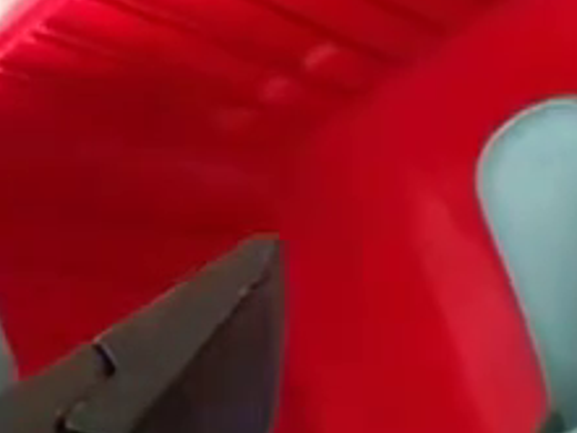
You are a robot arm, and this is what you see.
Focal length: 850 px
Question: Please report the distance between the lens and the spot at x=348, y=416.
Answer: around 18.2in

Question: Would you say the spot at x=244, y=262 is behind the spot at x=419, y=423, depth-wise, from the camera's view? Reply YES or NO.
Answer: NO

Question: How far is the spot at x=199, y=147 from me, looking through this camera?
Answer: around 18.8in

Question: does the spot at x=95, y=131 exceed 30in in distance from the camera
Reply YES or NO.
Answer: NO

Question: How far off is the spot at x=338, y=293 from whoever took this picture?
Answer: around 18.7in

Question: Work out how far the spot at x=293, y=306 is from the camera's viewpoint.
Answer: around 19.4in

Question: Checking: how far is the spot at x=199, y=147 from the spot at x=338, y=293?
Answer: around 4.4in

